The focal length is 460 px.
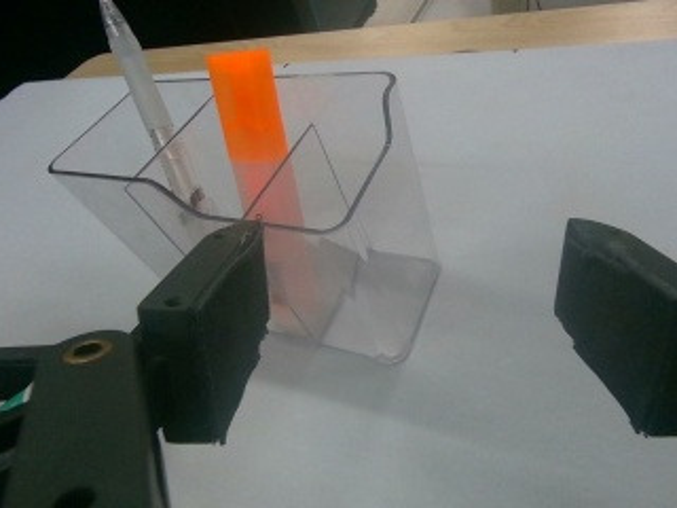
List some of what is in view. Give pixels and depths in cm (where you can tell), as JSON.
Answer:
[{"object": "clear pen", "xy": [151, 113]}, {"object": "orange marker", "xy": [254, 128], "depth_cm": 17.5}, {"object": "holder", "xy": [356, 244], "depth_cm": 14.2}]

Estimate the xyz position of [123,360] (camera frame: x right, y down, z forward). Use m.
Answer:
(-0.031, 0.016, 0.070)

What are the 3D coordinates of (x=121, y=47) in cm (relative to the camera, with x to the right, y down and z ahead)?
(-8.9, -8.5, 19.8)

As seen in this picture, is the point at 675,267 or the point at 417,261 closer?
the point at 675,267

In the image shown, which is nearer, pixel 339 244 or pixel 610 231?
pixel 610 231

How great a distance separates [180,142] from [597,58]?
27.2 centimetres

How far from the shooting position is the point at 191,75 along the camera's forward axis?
478 millimetres

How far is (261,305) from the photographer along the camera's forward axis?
0.099 metres

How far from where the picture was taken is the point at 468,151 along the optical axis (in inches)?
10.71

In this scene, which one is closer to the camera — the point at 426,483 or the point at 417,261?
the point at 426,483

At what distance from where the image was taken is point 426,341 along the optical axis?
0.199m

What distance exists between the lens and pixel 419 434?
0.571 ft

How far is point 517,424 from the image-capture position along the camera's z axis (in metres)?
0.164

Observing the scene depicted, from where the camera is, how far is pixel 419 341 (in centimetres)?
20.0

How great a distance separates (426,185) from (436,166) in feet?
0.056

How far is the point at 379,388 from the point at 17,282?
270 mm

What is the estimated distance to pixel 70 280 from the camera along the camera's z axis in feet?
1.020

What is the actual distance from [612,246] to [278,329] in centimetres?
16.7
